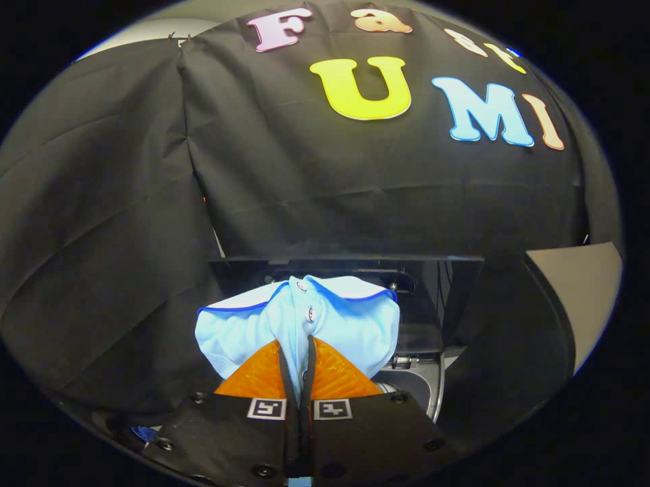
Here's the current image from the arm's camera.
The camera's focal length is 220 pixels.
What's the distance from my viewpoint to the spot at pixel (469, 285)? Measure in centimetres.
22.3cm
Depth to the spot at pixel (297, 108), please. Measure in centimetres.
56.1cm
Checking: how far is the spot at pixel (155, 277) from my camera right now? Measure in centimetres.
49.2cm
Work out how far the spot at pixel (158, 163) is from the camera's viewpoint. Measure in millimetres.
472mm
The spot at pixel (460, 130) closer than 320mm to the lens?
no
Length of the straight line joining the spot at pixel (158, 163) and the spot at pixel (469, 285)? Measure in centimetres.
80.2cm
